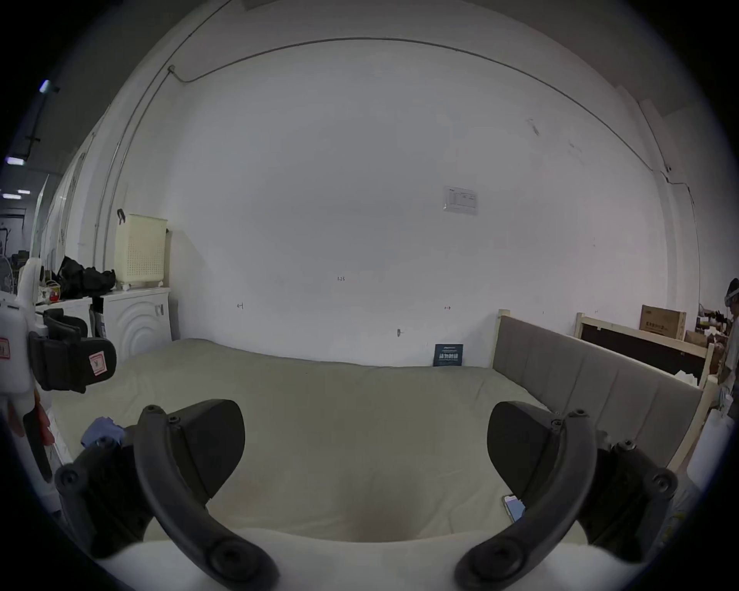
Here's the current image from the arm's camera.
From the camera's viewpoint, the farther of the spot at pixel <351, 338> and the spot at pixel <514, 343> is the spot at pixel <351, 338>.
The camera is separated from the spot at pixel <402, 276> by 1.184 m.
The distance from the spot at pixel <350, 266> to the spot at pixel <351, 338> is 0.398 m.
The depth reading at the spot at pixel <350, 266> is 1.182 m.
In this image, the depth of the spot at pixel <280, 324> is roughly 1.209 m.
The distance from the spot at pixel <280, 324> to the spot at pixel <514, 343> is 1.282 m.
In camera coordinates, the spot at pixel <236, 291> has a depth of 1.198 m.
